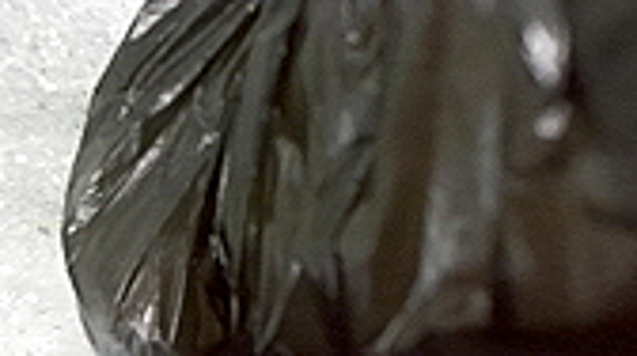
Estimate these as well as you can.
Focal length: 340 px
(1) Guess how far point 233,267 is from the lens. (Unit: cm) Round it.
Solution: approximately 13 cm
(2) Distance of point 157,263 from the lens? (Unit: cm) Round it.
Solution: approximately 14 cm
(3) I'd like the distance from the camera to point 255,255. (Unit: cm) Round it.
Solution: approximately 13 cm
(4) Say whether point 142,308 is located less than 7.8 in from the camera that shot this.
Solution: yes
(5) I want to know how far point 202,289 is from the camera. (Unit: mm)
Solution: approximately 135 mm
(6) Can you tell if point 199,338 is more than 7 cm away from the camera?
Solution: yes
